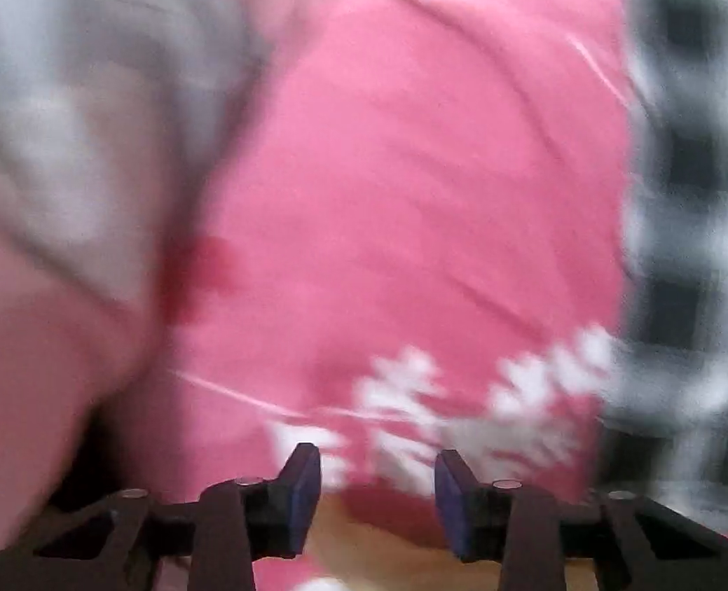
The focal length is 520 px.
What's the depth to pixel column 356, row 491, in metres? 0.23
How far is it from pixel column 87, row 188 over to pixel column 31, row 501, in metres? 0.15
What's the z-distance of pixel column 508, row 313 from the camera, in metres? 0.20
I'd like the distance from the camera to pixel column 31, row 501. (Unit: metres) 0.20
